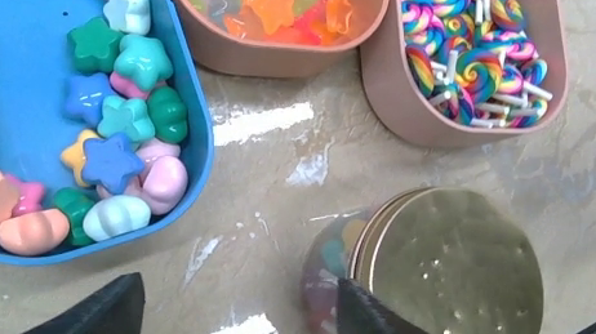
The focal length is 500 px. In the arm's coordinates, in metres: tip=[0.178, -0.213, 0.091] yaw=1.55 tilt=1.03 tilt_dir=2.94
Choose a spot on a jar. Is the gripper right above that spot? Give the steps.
Jar: pixel (312, 303)
Spot straight below the gripper: (193, 288)
Error right in the image ~ 0.052 m
Error up in the image ~ -0.007 m
Image right, in the arm's axes = (cos(yaw), sin(yaw)) = (cos(1.55), sin(1.55)) = (0.021, 1.000)
Image up, in the arm's axes = (-sin(yaw), cos(yaw)) = (-1.000, 0.021)
Move = error right * image right + error up * image up = 0.052 * (0.021, 1.000) + (-0.007) * (-1.000, 0.021) = (0.008, 0.052) m
New position = tip + move = (0.178, -0.213) + (0.008, 0.052) = (0.186, -0.161) m
Length of the move = sqrt(0.008**2 + 0.052**2) = 0.053 m
Lined up (within 0.02 m)? 0.053 >= 0.02, so no
